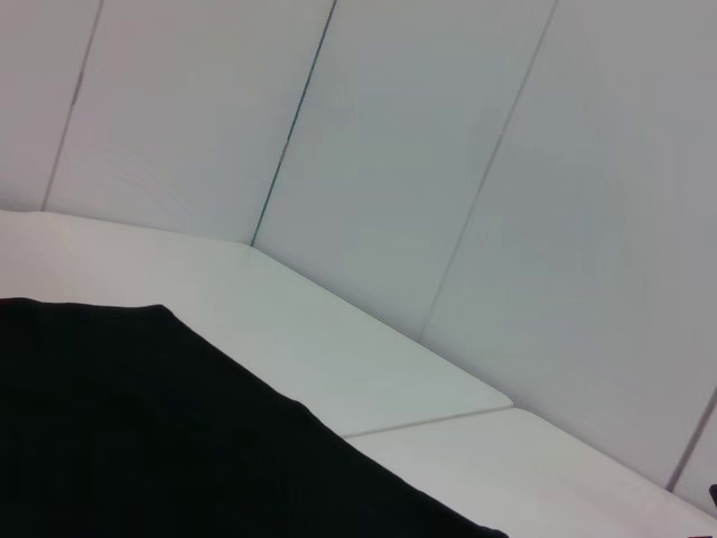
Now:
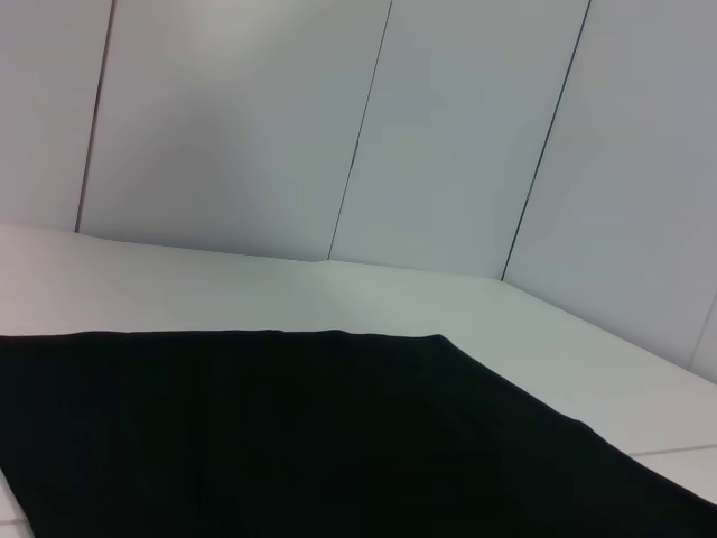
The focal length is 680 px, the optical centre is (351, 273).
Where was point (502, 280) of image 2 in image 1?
[252, 246]
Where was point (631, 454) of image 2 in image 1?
[345, 435]
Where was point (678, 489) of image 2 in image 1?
[383, 474]
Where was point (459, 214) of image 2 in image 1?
[207, 171]
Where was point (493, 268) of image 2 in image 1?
[242, 232]
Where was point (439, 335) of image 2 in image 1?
[160, 306]
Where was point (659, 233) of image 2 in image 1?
[400, 208]
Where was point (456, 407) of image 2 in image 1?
[157, 392]
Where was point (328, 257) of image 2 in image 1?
[43, 207]
